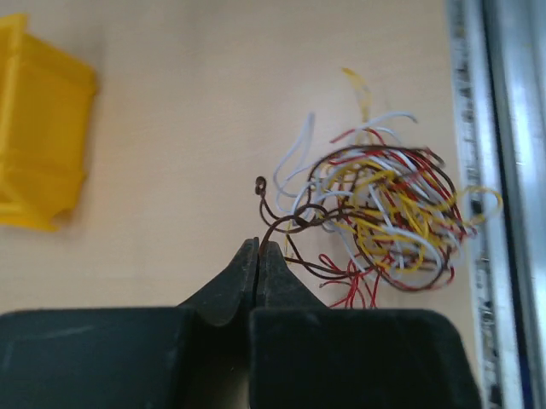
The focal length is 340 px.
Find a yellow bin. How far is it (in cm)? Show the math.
Pixel: (48, 89)
Edge pixels: (48, 44), (48, 230)
Apparent span = 230 - 44 = 186 px
Real span ≈ 16.7 cm
Distance = focal length * real span / apparent span = 340 * 16.7 / 186 = 30.5 cm
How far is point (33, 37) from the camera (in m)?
0.278
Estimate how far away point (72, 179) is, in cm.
31.9
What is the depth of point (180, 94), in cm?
30.6
